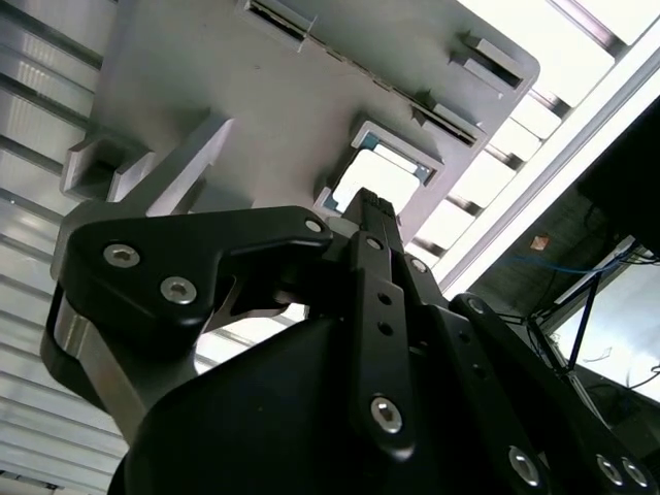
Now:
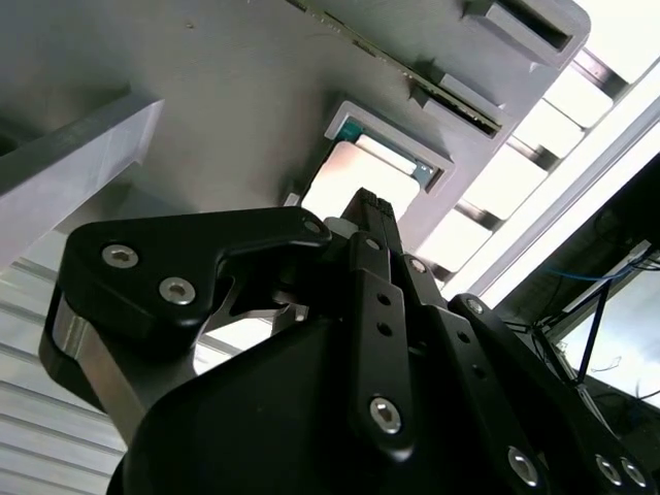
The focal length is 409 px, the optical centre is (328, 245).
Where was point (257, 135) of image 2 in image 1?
[300, 144]
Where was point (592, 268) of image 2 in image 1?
[584, 263]
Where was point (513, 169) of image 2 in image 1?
[489, 169]
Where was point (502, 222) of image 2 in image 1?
[483, 209]
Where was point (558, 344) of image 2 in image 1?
[551, 336]
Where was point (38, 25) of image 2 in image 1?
[149, 68]
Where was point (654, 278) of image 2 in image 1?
[641, 272]
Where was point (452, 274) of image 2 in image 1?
[445, 251]
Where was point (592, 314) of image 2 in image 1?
[583, 306]
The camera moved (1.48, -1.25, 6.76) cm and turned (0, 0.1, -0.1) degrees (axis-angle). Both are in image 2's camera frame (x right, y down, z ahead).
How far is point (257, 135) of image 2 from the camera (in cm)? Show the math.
Match in image 1: (300, 144)
Lens distortion: small
With the camera's turn undone = (300, 144) rotated by (0, -0.1, 0.1) degrees = (299, 144)
Shift in x = 299 - 257 = 42 px
Pixels from centre = 299 - 328 = -29 px
Depth = (focal length * move right - pixels from centre * move ahead) / shift = (409 * 1.48 - (-29) * 6.76) / 42 = (605.32 - (-196.04)) / 42 = 801.36 / 42 = 19.1 cm
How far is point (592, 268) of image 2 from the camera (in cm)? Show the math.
Match in image 1: (584, 263)
Lens distortion: small
With the camera's turn undone = (584, 263) rotated by (0, -0.1, 0.1) degrees = (583, 263)
Shift in x = 583 - 592 = -9 px, too small to triangulate
Depth ~ 119.5 cm
